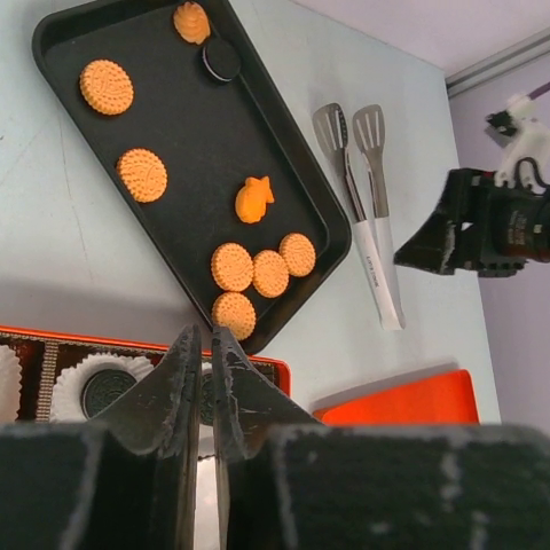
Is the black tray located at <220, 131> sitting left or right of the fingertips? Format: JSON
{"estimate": "right"}
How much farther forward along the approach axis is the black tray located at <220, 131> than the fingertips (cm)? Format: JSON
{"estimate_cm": 36.1}
